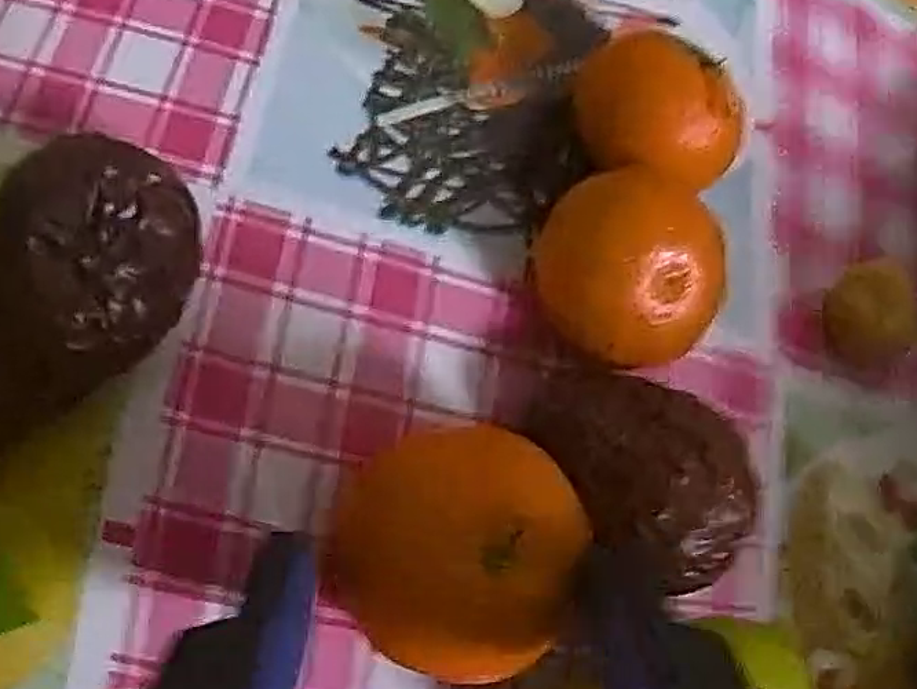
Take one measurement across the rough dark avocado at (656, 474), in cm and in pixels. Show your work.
Actual span ~ 4.6 cm
Edges: (538, 385), (745, 541)
Apparent span = sqrt((745 - 538)**2 + (541 - 385)**2) = 259 px
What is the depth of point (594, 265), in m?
0.143
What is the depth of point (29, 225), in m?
0.107
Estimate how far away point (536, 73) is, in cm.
18.1
